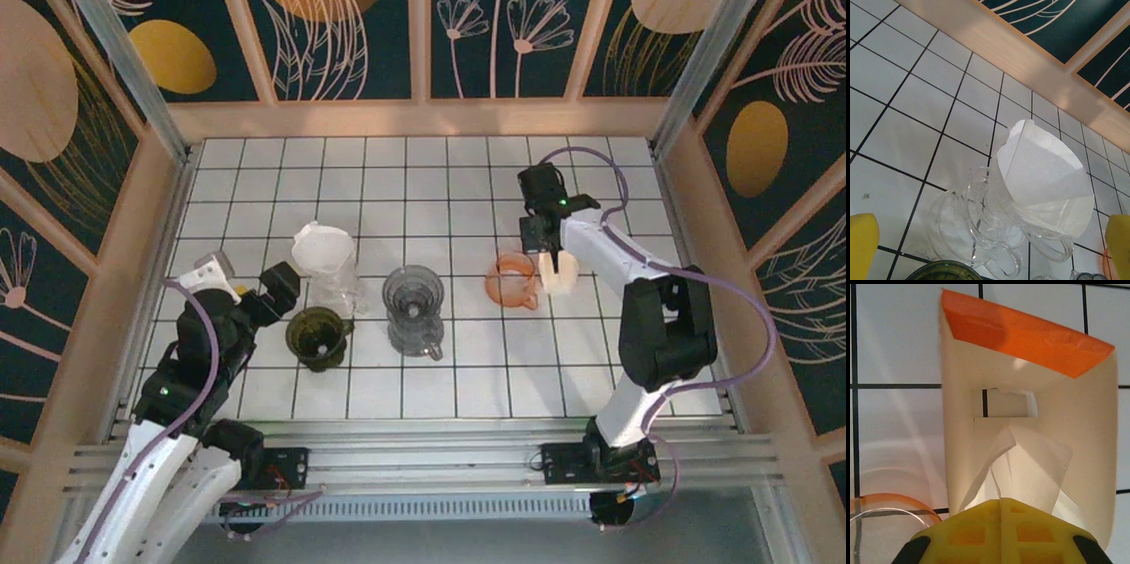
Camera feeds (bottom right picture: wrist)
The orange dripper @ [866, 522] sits 17.2 cm from the camera.
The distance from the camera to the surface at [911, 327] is 18.6 cm.
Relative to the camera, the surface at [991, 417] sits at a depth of 19.3 cm.
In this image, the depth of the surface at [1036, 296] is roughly 20.8 cm.
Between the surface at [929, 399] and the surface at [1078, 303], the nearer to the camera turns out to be the surface at [929, 399].
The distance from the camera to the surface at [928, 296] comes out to 19.0 cm.
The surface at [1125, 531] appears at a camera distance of 21.3 cm.
